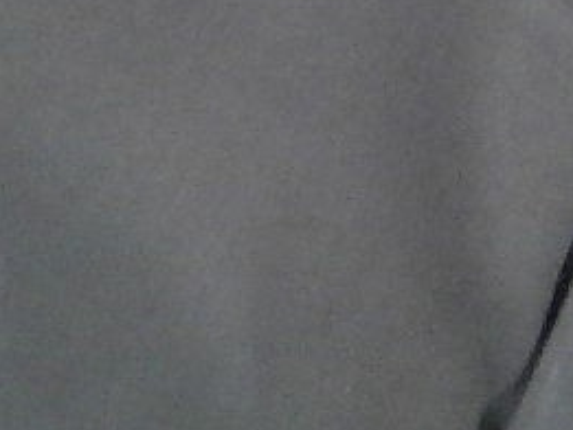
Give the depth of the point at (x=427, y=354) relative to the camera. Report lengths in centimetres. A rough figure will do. 18
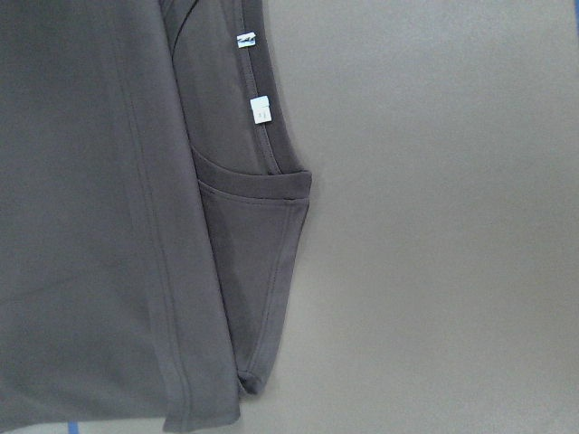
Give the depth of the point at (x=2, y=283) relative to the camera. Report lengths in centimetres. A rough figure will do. 33
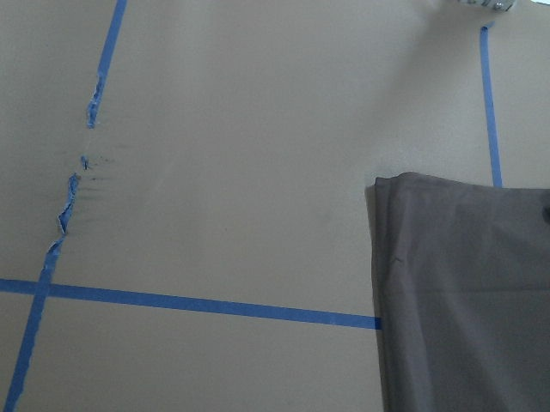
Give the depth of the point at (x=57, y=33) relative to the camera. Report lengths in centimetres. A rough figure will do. 39
